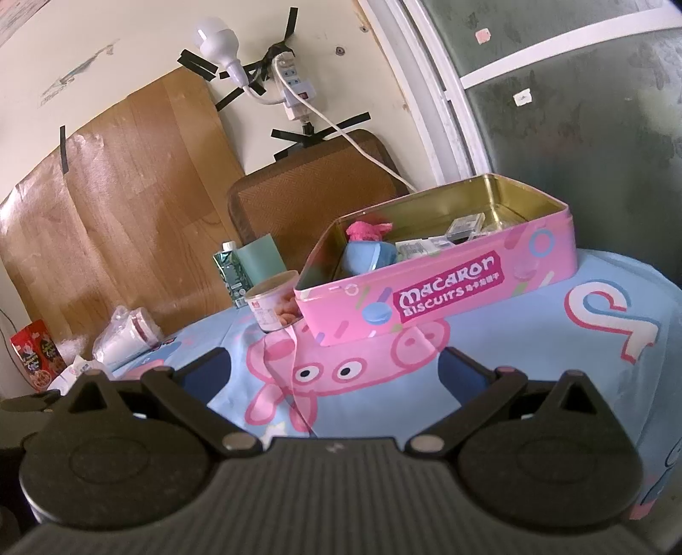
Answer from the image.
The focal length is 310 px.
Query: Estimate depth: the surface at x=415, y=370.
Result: Roughly 9.7 inches.
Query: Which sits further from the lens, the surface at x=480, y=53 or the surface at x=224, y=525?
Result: That's the surface at x=480, y=53.
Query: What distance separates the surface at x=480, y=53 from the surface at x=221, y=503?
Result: About 23.1 inches.
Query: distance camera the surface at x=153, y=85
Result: The surface at x=153, y=85 sits about 21.2 inches away.
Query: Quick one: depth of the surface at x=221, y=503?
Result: Approximately 1.5 inches.
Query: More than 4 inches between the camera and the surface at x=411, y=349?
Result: Yes
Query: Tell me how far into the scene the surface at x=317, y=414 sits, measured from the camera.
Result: Its depth is about 9.6 inches.
